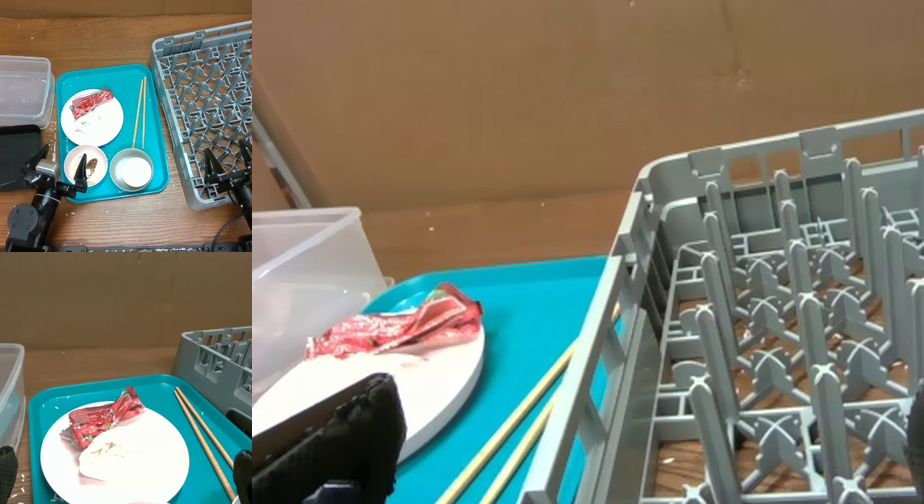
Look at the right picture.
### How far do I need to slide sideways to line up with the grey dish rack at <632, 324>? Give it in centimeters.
left by 1.4 cm

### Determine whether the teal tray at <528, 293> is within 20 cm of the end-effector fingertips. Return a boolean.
false

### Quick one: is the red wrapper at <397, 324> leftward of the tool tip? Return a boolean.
true

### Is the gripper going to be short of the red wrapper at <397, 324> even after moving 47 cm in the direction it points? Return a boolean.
false

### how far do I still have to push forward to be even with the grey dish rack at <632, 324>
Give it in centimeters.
approx. 19.3 cm

